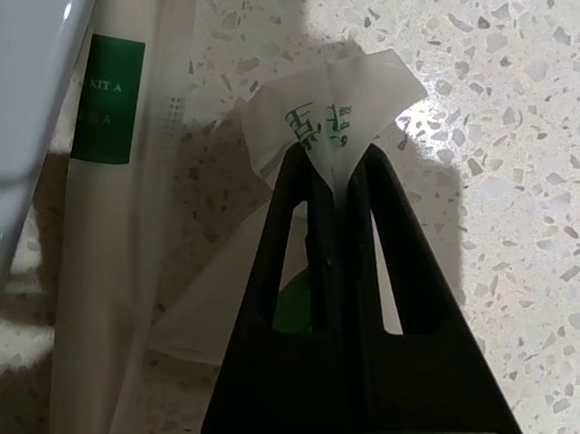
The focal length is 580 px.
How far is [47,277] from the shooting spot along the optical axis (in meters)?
0.161

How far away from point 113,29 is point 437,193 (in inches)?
3.60

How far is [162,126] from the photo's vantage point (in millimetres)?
145

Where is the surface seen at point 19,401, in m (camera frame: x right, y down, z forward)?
(-0.079, 0.054, 0.171)

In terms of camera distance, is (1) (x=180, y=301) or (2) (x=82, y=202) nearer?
(2) (x=82, y=202)

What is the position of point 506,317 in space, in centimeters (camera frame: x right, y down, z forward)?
(6.1, 2.8, 16.6)

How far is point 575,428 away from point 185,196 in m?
0.132

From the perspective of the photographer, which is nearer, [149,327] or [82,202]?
[82,202]

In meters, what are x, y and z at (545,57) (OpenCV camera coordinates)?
(0.067, -0.042, 0.149)

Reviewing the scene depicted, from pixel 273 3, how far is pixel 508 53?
0.204 ft

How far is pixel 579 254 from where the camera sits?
162 millimetres

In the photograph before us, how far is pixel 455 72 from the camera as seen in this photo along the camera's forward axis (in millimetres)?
150

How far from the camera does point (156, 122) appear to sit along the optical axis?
141mm

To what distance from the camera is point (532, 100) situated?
0.152 metres

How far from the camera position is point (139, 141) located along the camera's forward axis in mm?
135

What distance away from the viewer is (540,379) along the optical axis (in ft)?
0.558

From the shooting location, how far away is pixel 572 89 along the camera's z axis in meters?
0.151

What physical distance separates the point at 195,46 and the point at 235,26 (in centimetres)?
1.1

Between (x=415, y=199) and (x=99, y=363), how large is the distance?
93mm

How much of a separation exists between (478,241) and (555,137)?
3.4 cm

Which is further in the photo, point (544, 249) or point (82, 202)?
point (544, 249)
